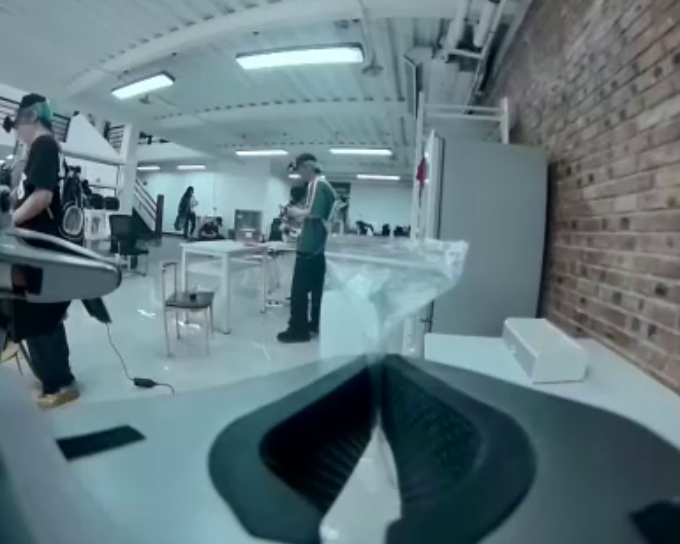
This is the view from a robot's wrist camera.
> Given the point at (562, 106) and the point at (381, 13), return the one farther from the camera.
The point at (381, 13).
> How far away does the point at (473, 9) sit from the point where this was shot? A rough figure will do.
Approx. 1.1 metres.
> Is the point at (383, 53) less than 5 metres from the camera? (Y/N)
Y.
> Measure the straight-line distance from the point at (510, 132) to the point at (381, 13). A rough figure will do.
Approx. 1.4 metres.
